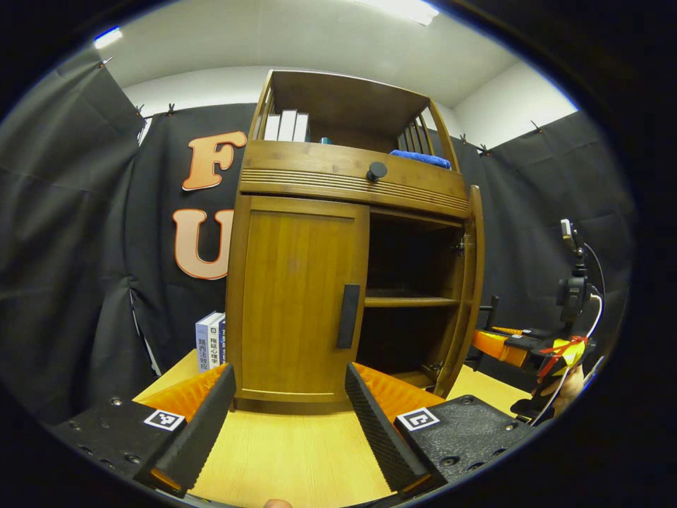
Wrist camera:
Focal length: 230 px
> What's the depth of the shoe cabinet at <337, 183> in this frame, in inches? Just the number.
17
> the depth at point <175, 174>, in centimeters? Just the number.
73
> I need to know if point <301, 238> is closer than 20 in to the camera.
Yes.
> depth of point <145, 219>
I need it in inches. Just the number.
27
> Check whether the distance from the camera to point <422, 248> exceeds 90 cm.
No.
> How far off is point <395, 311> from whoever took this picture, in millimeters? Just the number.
837
